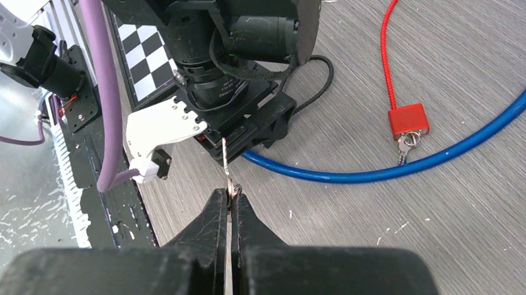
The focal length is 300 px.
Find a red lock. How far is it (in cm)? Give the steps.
Location: (407, 118)
Edges: (405, 106), (411, 132)
Size in the image = √((411 − 405)² + (132 − 106)²) = 27 px
True size ≈ 2.9 cm
Depth = focal length × true size / size in the image = 300 × 2.9 / 27 = 32.2 cm
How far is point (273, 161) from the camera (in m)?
0.365
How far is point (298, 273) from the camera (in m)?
0.033
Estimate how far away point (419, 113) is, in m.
0.305
